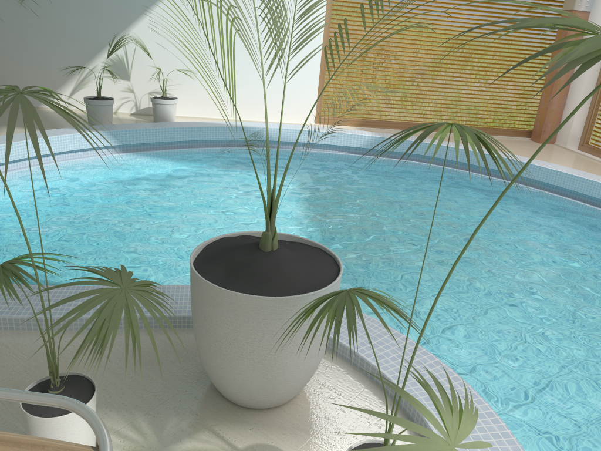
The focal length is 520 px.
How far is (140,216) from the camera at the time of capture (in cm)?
503

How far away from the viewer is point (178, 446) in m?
2.08

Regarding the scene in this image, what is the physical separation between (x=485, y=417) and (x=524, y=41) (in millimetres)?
8780

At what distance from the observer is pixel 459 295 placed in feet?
13.4

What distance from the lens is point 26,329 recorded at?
2706 mm

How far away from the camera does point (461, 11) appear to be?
46.7 ft

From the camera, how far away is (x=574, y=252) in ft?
16.9

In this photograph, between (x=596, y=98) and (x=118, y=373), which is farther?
(x=596, y=98)

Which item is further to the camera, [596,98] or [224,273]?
[596,98]

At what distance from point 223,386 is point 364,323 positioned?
37.9 inches

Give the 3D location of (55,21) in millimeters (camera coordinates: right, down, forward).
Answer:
(-3654, -3041, 7762)

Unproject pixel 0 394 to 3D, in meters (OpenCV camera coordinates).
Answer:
(-0.71, 0.40, 1.24)

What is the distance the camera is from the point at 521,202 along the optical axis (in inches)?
261

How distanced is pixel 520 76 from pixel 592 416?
12796 mm

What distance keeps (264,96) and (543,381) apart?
2.40m

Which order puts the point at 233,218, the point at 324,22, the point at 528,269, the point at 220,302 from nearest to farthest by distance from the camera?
1. the point at 220,302
2. the point at 528,269
3. the point at 233,218
4. the point at 324,22

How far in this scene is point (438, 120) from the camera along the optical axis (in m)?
15.4

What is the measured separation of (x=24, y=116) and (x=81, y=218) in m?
3.90

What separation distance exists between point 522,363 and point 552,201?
416 centimetres

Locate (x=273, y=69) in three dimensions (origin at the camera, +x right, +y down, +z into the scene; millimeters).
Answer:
(-443, -2529, 8446)

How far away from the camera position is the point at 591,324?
383cm

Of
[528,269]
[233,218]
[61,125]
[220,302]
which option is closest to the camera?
[220,302]
